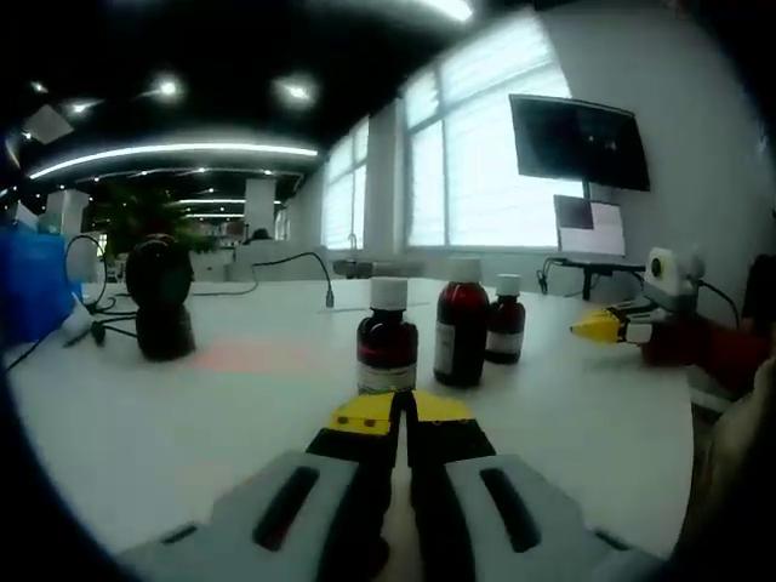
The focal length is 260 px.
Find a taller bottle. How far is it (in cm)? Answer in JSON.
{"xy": [461, 337], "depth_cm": 21.0}
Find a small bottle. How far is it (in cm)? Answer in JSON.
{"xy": [505, 319], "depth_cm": 25.3}
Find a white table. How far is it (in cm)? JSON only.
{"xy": [218, 412], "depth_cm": 15.2}
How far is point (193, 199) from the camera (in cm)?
356.0
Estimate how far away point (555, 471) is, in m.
0.099
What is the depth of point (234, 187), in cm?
391.7
